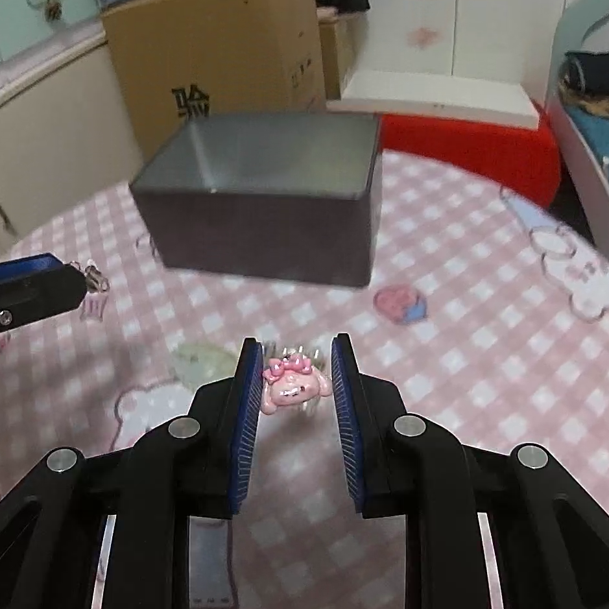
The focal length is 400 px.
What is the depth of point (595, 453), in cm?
13.9
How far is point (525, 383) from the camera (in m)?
0.176
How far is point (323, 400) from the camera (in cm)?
19.0
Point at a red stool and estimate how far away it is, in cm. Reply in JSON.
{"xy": [521, 159], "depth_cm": 110.5}
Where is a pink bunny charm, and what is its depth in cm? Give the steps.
Pixel: (294, 379)
Endpoints: (284, 358), (298, 405)
Apparent span = sqrt((298 - 284)**2 + (405 - 358)**2) = 49 px
Actual span ~ 1.5 cm
Distance from the camera = focal length * actual span / apparent span = 400 * 1.5 / 49 = 12.2 cm
